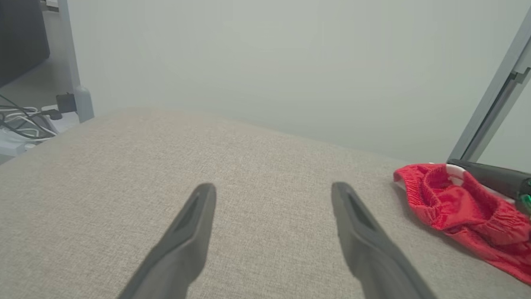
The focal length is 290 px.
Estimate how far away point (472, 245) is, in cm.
25.6
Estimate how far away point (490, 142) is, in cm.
67.1
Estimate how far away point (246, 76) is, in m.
0.670
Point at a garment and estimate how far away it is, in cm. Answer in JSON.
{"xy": [466, 211], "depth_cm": 26.4}
